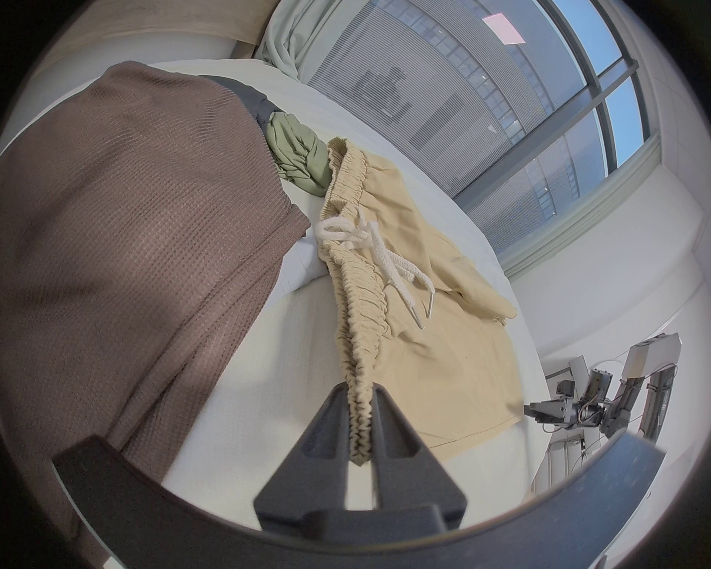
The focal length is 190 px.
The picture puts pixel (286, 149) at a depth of 18 cm.
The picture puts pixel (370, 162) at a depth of 19 cm.
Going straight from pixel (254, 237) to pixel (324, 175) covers 15 cm.
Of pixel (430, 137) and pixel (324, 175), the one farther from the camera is pixel (430, 137).
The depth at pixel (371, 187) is 18 cm.
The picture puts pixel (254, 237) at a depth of 10 cm.
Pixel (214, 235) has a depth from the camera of 8 cm.
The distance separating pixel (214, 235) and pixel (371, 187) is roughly 15 cm.
